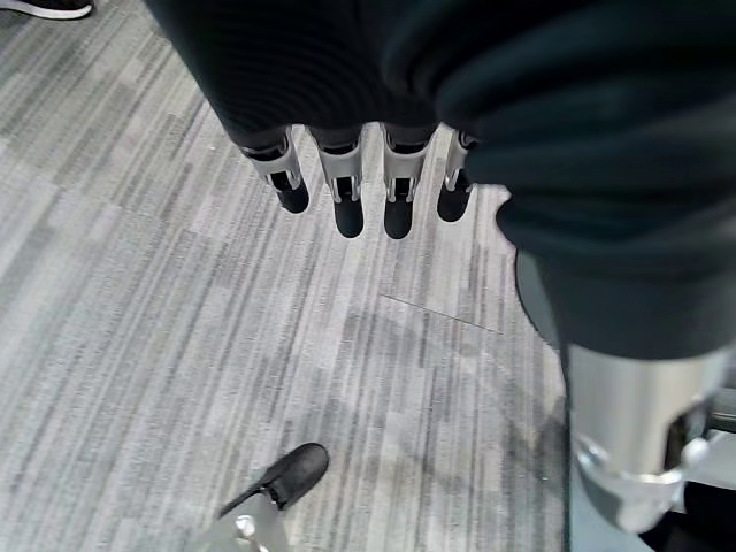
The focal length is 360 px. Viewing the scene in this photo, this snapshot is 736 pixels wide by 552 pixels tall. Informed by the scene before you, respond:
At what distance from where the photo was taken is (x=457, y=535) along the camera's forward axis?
58.9 cm

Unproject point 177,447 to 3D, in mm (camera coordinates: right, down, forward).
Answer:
(-271, 207, 493)

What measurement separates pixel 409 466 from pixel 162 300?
0.471 meters

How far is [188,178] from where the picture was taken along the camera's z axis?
2.054 feet

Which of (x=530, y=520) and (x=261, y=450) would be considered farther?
(x=530, y=520)

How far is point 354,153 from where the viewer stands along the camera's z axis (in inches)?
4.75

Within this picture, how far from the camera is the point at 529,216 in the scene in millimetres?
66

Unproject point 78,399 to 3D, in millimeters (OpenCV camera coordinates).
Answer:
(-390, 136, 472)

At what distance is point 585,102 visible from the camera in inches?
1.73

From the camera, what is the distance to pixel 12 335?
1.538 ft

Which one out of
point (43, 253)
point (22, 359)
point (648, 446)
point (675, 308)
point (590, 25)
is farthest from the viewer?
point (43, 253)

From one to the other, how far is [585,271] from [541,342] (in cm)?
81.6

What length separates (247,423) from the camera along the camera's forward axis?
0.532 m

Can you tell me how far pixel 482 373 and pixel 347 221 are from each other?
0.610 metres

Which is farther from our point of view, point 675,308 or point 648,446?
point 648,446

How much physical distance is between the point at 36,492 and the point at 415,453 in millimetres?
509

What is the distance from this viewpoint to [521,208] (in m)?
0.067

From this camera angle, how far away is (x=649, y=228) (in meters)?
0.050

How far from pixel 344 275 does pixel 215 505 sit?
402mm

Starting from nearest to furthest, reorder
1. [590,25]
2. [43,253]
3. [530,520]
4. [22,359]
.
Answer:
[590,25]
[22,359]
[43,253]
[530,520]

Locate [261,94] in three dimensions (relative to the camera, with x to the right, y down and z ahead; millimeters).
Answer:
(-22, -38, 69)

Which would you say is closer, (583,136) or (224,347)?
(583,136)

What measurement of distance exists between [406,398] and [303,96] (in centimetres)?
61.1
